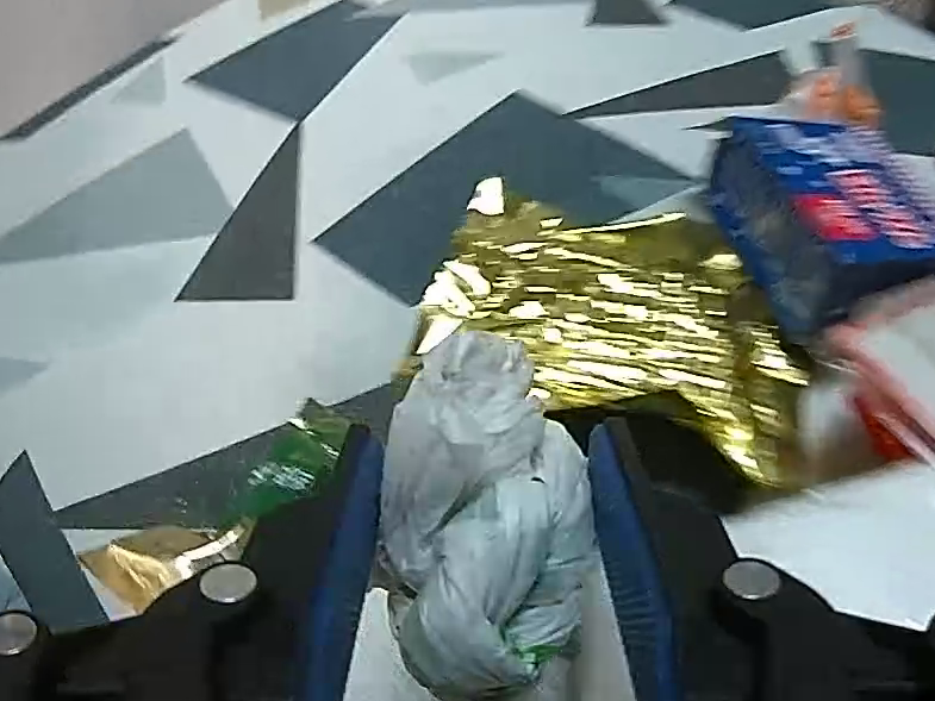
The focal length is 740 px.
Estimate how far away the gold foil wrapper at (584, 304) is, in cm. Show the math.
Actual size: about 12.9 cm
Opposite edges: (448, 260), (806, 377)
Size in pixels = sqrt((806 - 448)^2 + (377 - 260)^2) = 377 px
Depth = focal length * actual size / size in pixels = 740 * 12.9 / 377 = 25.3 cm
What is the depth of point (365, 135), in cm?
37.2
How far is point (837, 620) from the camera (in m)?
0.070
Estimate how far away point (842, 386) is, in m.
0.242
